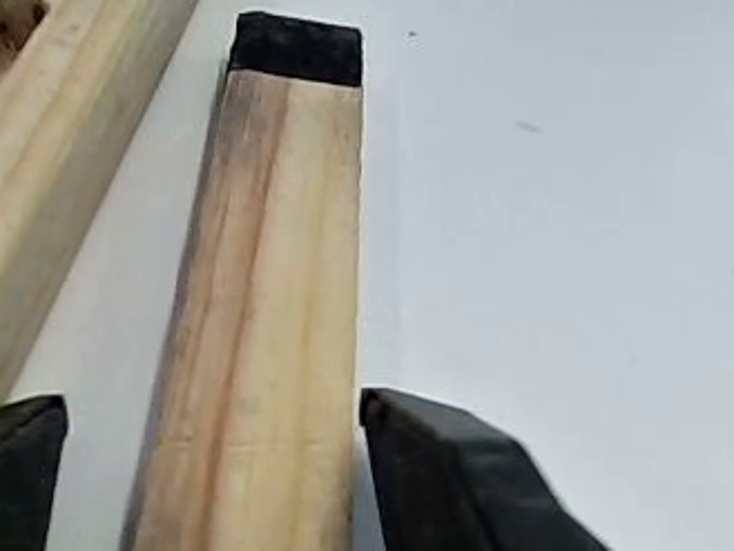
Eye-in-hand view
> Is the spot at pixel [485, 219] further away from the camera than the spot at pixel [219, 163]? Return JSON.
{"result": true}
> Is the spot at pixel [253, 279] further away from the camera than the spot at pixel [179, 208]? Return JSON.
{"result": false}
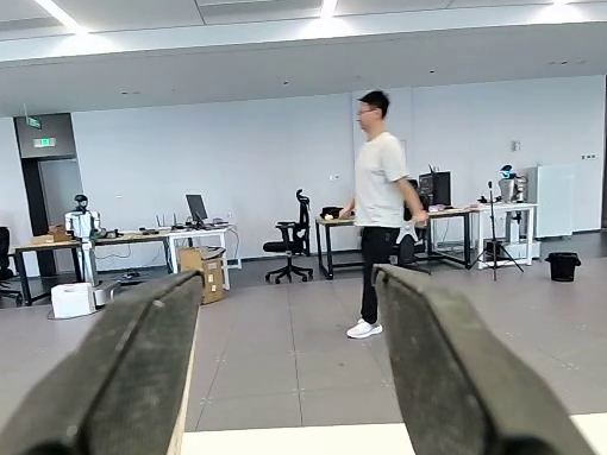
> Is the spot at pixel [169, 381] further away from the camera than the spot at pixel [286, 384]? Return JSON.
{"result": false}
